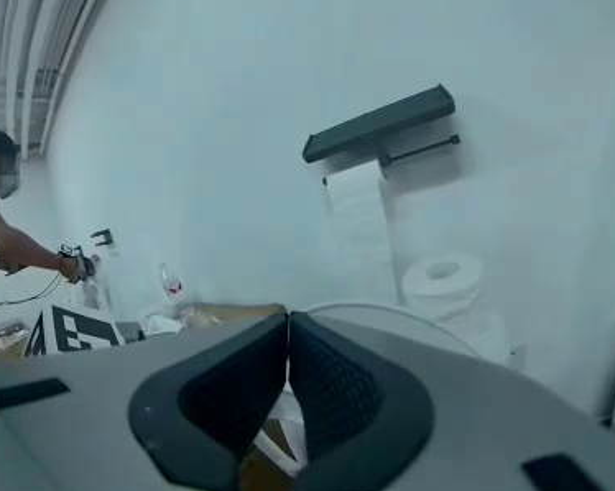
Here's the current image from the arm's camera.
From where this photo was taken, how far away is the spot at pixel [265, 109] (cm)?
56.3
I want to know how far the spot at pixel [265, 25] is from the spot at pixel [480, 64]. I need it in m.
0.517
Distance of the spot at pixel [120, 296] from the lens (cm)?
161.3
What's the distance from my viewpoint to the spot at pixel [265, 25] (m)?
0.474
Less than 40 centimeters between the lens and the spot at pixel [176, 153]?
no
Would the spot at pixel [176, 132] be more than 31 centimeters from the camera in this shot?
yes
